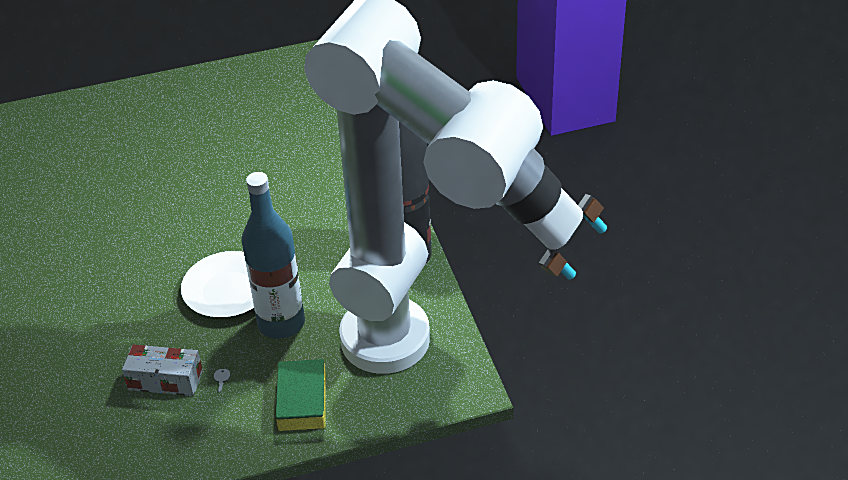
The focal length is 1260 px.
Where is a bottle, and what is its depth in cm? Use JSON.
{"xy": [271, 265], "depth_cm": 186.7}
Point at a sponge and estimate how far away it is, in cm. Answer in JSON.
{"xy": [301, 395], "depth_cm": 185.4}
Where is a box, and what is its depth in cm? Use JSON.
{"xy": [162, 370], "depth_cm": 187.8}
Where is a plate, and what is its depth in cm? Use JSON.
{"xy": [218, 285], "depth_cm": 206.3}
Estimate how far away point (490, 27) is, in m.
3.727
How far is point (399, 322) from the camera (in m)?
1.892
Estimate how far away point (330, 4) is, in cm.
384.4
